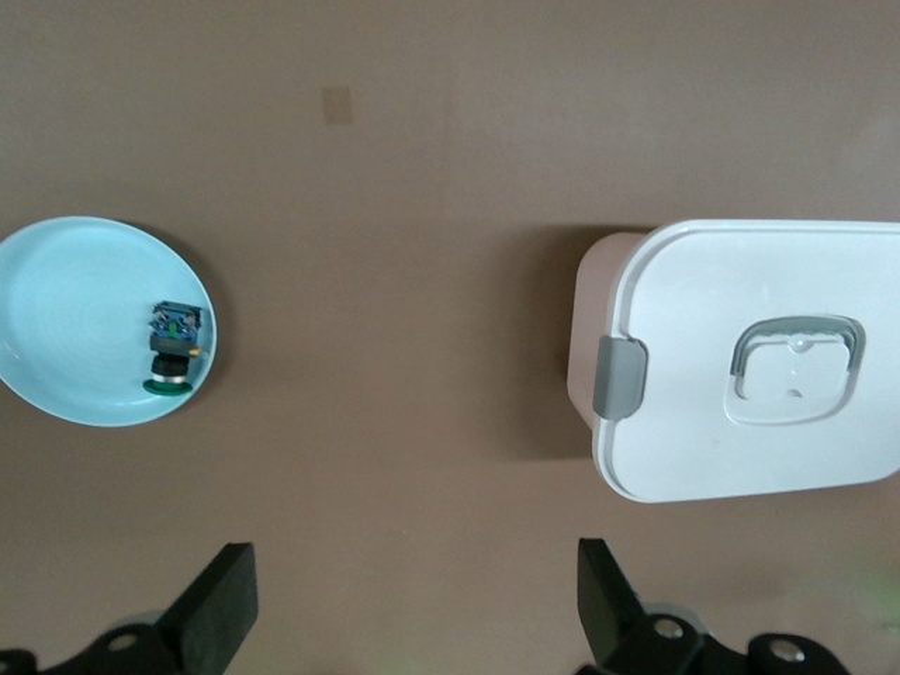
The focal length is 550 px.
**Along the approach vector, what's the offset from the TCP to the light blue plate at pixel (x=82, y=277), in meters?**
0.305 m ahead.

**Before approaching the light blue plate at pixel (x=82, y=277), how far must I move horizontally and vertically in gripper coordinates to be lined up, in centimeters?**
Go 30.8 cm left and 9.2 cm up.

